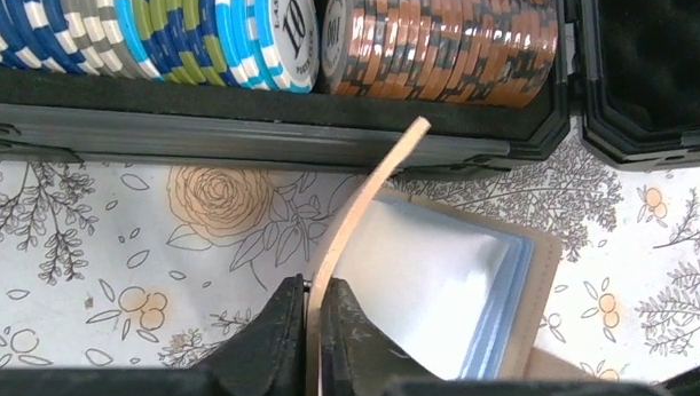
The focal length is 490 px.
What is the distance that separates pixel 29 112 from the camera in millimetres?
120

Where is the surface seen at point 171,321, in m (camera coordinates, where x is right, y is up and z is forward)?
(-0.065, -0.044, 0.172)

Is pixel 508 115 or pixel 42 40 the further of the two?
pixel 508 115

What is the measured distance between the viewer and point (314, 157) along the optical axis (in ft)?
0.54

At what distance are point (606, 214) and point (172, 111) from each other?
0.21 meters

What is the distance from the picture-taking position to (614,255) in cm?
24.3

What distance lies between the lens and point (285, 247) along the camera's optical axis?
0.19 meters

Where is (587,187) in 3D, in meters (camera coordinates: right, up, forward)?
(0.113, 0.005, 0.242)

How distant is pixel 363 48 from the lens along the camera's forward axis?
138 millimetres

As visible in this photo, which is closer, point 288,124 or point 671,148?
point 288,124

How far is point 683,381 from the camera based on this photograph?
135 mm

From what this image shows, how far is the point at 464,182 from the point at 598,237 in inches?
3.01

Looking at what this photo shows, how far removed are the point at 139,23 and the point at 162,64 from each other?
0.037ft

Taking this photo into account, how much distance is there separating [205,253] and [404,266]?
0.07 meters

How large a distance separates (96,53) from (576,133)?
0.21 m

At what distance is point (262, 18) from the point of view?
13.0 cm

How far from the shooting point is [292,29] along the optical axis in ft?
0.47

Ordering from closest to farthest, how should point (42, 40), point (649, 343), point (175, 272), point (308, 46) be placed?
point (42, 40) < point (308, 46) < point (175, 272) < point (649, 343)

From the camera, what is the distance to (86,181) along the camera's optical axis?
0.17 meters

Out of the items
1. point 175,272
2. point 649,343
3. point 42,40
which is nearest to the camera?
point 42,40

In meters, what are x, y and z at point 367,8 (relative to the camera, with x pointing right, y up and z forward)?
(0.004, 0.051, 0.138)
